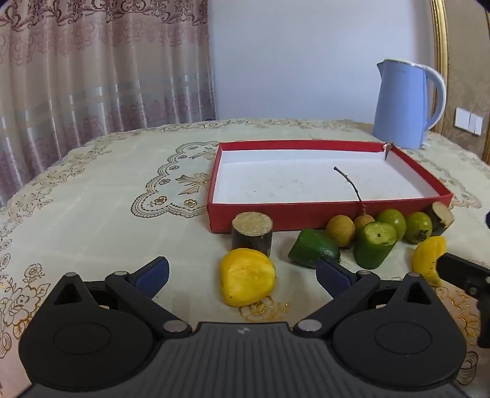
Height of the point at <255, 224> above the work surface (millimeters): 31
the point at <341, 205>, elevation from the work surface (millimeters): 32
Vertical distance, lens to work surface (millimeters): 147
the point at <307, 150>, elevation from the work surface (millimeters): 20
